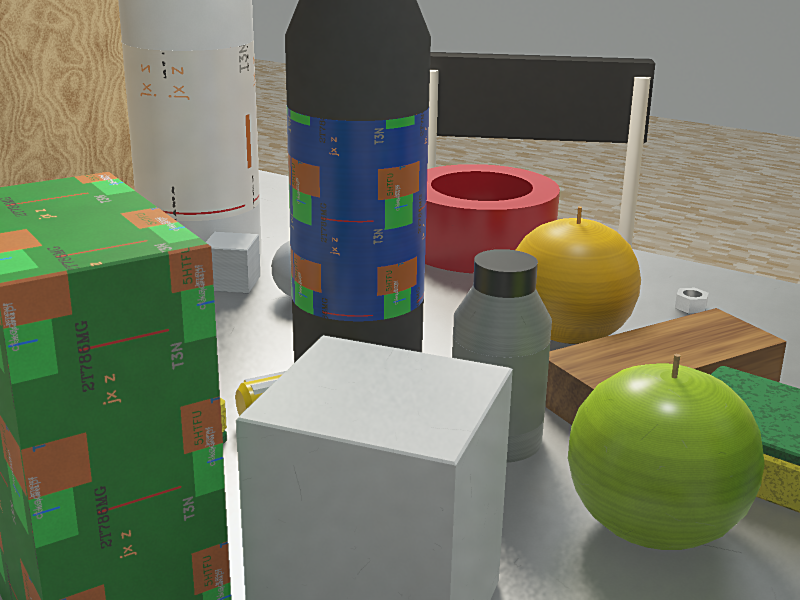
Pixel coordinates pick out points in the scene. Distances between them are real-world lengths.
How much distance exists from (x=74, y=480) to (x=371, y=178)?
0.259 meters

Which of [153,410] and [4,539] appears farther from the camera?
[4,539]

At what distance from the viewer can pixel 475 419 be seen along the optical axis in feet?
1.153

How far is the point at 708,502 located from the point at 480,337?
0.129 metres

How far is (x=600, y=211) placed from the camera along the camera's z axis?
3.785m

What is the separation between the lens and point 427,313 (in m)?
0.675

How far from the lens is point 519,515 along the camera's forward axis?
47.0 cm

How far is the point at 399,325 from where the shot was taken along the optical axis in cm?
57.6

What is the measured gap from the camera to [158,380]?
32.5cm

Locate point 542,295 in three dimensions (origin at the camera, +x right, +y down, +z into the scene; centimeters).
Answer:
(8.2, -0.3, 60.2)

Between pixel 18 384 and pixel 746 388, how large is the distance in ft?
1.183

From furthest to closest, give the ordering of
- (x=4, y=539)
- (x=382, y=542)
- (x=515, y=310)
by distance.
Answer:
(x=515, y=310) → (x=4, y=539) → (x=382, y=542)

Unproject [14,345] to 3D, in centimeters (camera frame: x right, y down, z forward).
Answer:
(-10.9, 1.3, 29.5)

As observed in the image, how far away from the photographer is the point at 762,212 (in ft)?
12.481

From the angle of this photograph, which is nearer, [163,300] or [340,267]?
[163,300]

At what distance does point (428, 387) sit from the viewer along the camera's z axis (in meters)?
0.372

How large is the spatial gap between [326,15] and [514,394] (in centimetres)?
20.6
